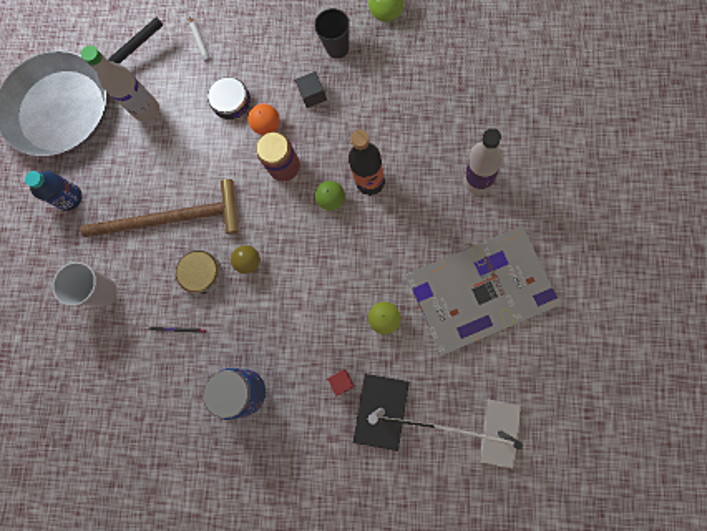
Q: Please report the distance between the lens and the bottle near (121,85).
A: 1.18 m.
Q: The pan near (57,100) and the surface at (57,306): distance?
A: 0.45 m.
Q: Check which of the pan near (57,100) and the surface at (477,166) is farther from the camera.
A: The pan near (57,100).
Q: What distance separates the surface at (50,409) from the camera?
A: 1.22 m.
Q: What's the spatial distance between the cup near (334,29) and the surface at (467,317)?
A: 0.67 m.
